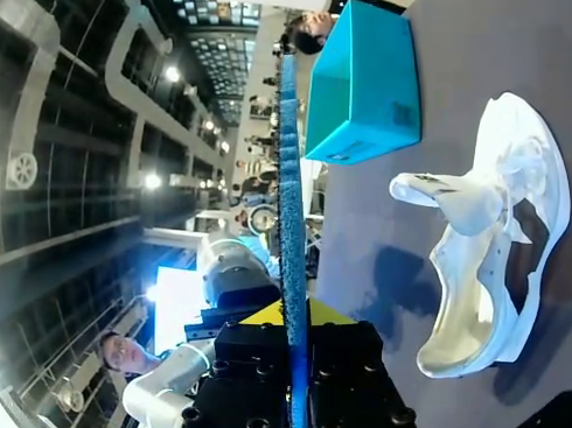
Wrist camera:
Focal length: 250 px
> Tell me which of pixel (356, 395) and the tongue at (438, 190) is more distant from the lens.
the tongue at (438, 190)
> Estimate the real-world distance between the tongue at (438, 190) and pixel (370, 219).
0.45 meters
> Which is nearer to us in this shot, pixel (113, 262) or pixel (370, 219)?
pixel (370, 219)
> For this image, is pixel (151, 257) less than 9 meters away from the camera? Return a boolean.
true
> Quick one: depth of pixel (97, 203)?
4.29 meters
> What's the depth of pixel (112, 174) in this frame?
4.67 meters
